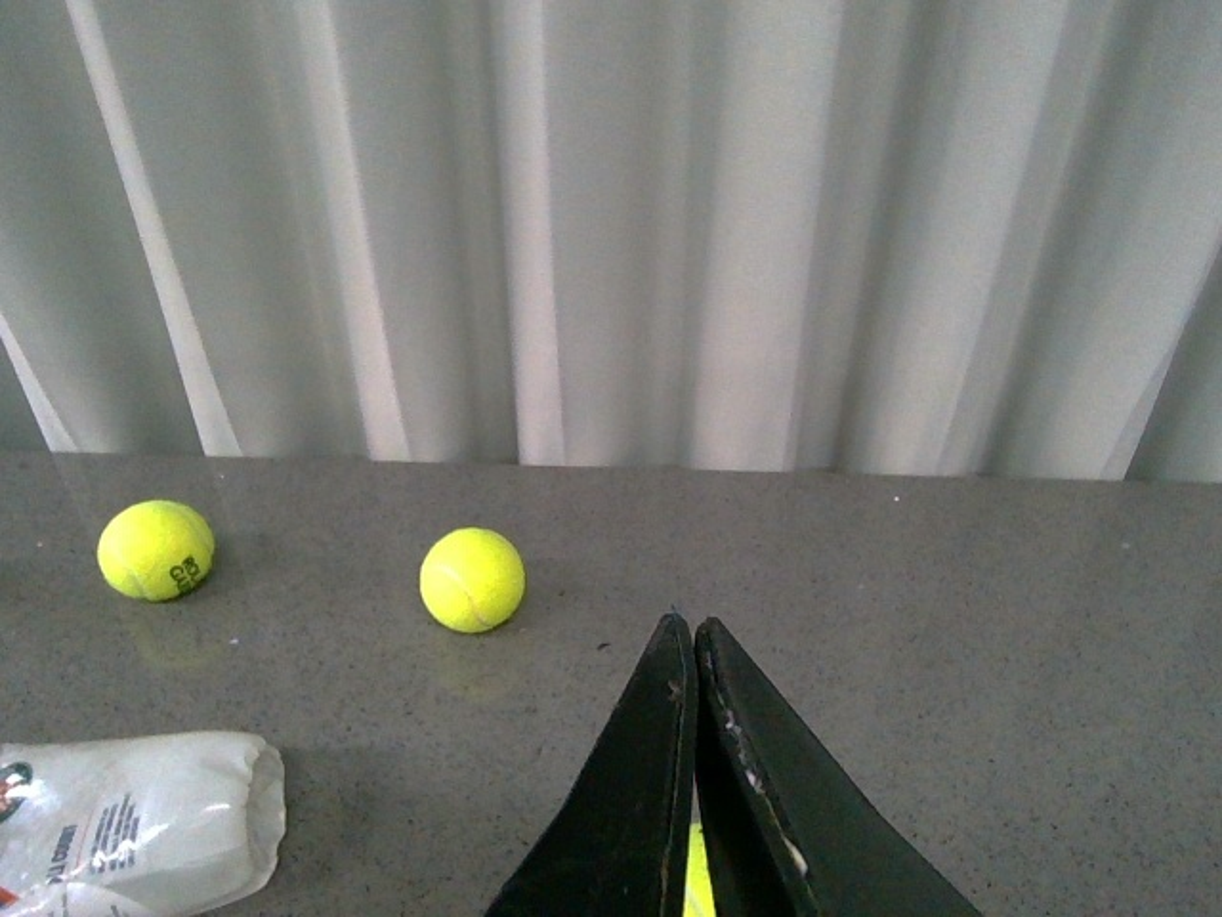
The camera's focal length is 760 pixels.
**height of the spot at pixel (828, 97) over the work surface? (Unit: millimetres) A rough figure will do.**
319 mm

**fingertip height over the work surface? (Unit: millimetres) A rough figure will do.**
286 mm

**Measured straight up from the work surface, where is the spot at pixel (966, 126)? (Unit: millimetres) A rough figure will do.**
301 mm

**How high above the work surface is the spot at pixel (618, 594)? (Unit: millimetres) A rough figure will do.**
0 mm

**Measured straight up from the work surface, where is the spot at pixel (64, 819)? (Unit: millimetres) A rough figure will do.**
59 mm

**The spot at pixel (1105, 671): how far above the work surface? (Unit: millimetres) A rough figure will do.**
0 mm

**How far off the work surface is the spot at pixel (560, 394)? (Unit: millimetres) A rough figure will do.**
79 mm

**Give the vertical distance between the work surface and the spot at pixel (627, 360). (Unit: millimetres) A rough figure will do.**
102 mm

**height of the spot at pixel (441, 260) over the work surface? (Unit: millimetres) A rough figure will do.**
188 mm

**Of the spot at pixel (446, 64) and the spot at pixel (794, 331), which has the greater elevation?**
the spot at pixel (446, 64)

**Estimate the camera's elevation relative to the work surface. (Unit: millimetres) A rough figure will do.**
355 mm

